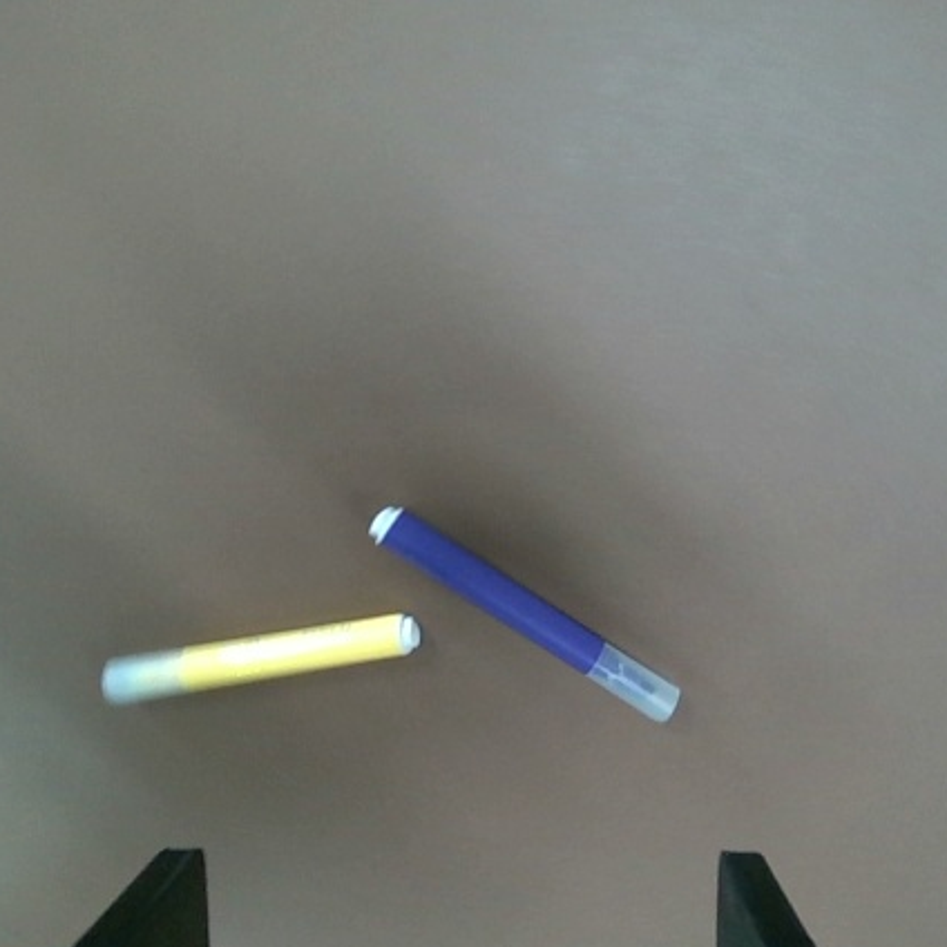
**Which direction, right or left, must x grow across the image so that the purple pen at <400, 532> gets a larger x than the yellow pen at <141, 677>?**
right

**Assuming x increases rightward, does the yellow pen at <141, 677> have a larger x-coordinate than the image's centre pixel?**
no

